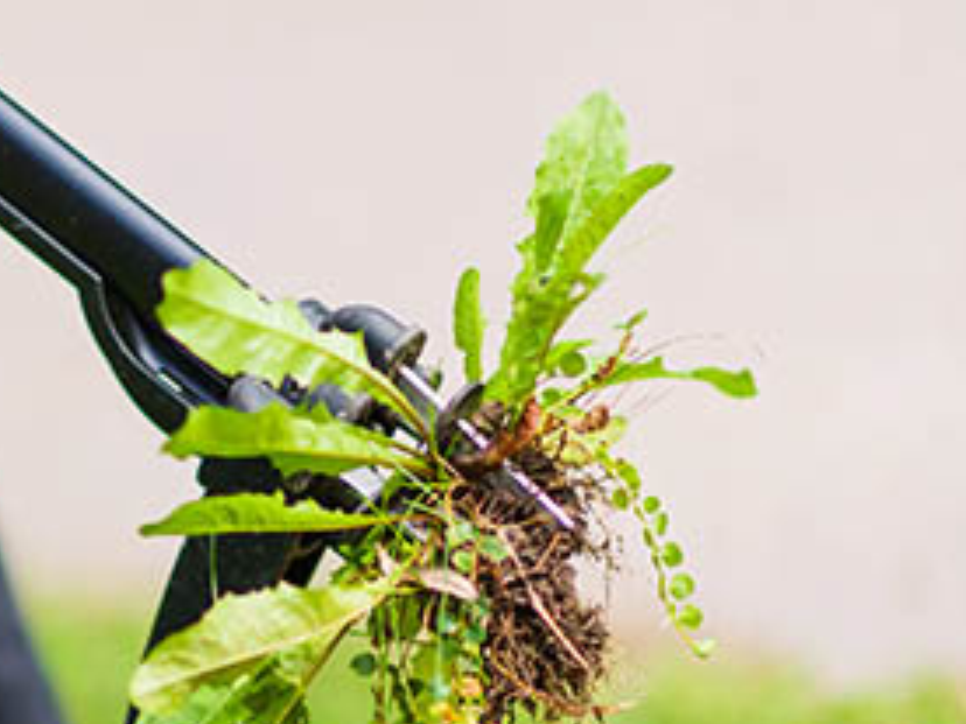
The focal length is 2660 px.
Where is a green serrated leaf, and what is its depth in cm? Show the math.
Location: (568, 236)
Edge pixels: (505, 403), (614, 103)
Apparent span = √((614 − 505)² + (403 − 103)²) = 319 px
Actual span ≈ 10.0 cm
Depth = focal length × actual span ÷ apparent span = 2660 × 10.0 ÷ 319 = 83.4 cm
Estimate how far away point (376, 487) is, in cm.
85.8
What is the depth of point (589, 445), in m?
0.853
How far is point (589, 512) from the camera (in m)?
0.855
